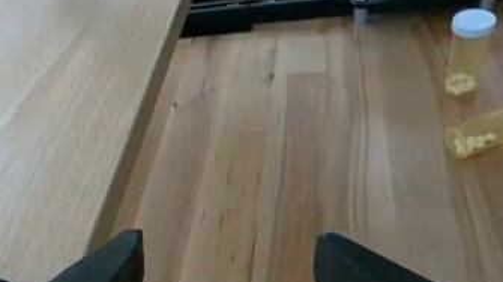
For the tool tip to get to the white cap at 476,21, move it 7 inches right, 2 inches up and 10 inches forward.
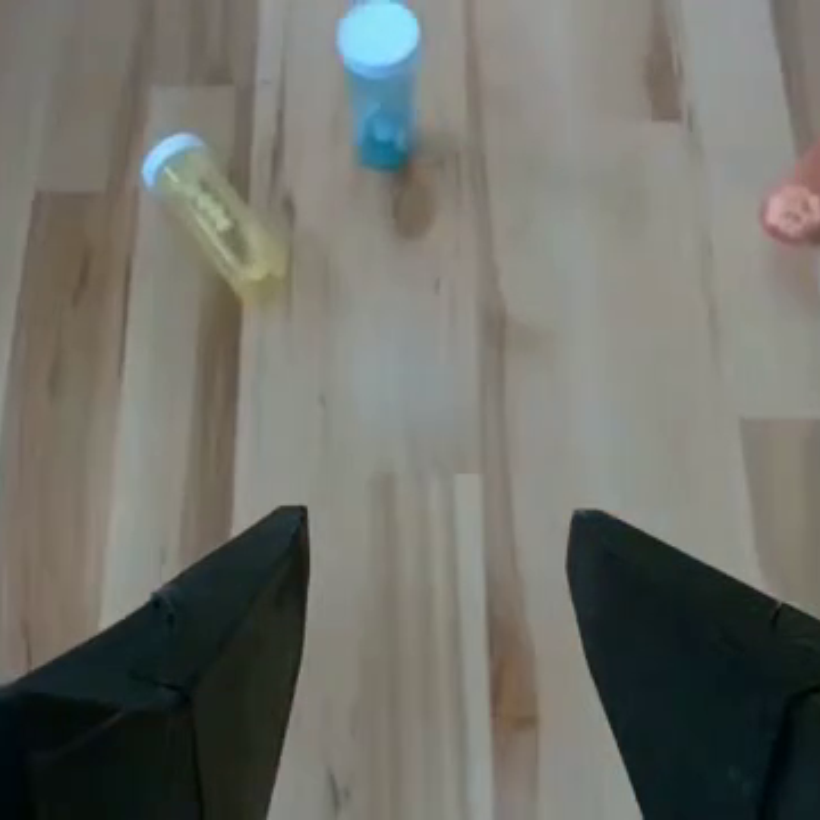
For the tool tip to get to the small blue bottle, move it 1 inch left, 4 inches up and 7 inches forward.
